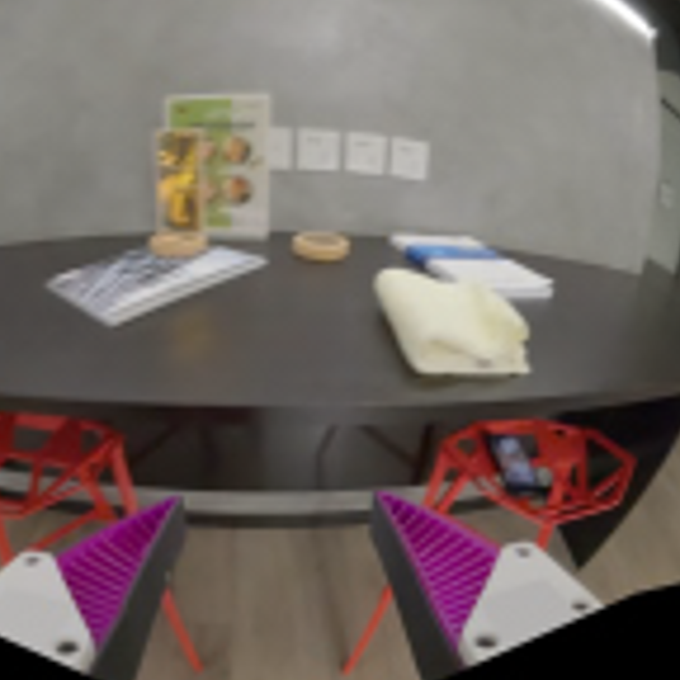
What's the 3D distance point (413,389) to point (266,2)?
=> Estimated: 81.6cm.
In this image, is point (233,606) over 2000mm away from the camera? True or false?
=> False
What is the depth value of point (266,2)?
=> Around 63.9cm.
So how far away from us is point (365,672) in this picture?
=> 89.5cm from the camera.
